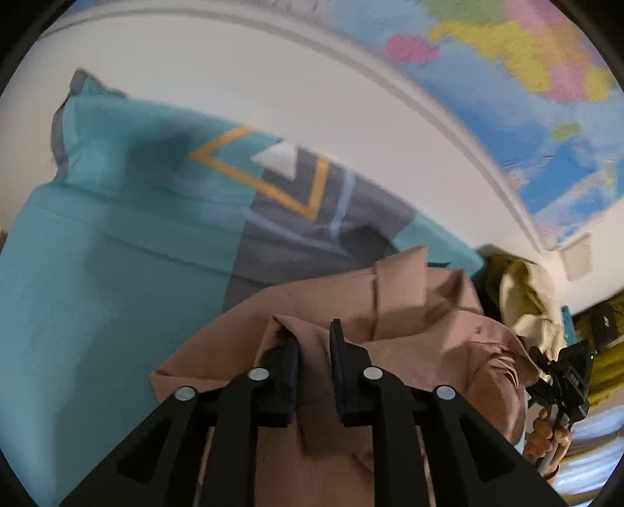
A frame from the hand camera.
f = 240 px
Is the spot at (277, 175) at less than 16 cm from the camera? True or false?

False.

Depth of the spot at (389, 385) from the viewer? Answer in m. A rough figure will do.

It's roughly 0.07 m from the lens.

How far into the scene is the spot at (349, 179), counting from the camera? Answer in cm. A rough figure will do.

About 22 cm.

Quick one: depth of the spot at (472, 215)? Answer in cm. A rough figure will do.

The depth is 25 cm.

